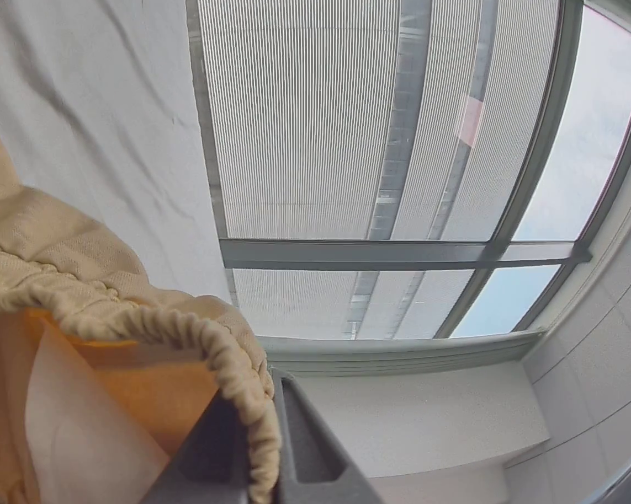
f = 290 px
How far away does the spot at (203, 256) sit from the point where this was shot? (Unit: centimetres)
109.2cm
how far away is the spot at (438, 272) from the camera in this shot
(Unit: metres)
1.748m
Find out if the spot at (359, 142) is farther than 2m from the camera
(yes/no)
no
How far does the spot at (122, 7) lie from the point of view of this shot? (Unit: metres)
0.356m
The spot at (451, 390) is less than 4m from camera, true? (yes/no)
yes
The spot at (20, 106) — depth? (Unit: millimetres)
201mm
